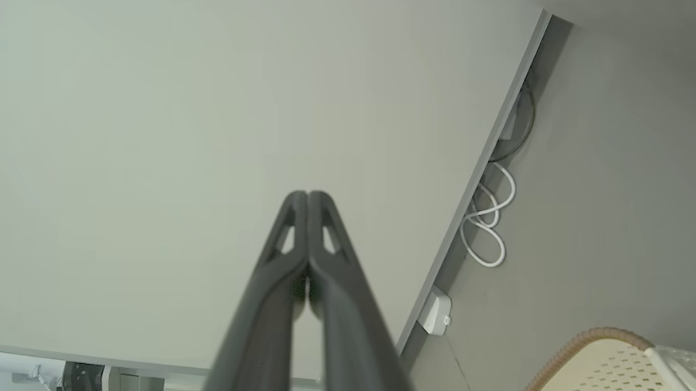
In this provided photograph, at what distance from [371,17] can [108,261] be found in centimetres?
66.1

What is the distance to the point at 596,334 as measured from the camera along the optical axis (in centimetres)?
39.3

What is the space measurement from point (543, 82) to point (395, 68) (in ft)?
0.975

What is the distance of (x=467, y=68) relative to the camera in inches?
26.40

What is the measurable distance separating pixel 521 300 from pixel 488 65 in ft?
1.348

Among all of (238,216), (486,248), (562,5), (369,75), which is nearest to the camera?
(562,5)

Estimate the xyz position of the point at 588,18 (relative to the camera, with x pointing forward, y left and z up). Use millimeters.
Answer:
(313, -188, 139)

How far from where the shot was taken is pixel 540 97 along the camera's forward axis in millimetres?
743

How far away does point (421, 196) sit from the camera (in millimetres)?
772

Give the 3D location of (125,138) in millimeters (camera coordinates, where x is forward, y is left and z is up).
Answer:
(619, 375, 95)

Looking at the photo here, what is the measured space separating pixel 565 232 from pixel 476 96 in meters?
0.265

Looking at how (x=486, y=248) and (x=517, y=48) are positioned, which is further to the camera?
(x=486, y=248)

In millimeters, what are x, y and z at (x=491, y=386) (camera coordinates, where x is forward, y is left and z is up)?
(746, -262, -352)

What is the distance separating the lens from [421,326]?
1.016 metres

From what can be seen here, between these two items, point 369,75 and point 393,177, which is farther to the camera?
point 393,177

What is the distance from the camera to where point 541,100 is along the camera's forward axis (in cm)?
73.8

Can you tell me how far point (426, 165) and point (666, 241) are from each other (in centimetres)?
36.2

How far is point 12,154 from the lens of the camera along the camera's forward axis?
23.39 inches

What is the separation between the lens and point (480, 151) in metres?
0.749

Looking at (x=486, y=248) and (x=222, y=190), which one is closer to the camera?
(x=222, y=190)

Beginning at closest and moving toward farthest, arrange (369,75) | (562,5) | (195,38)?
(562,5)
(195,38)
(369,75)

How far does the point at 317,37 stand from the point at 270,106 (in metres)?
0.133

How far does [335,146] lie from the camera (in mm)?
691
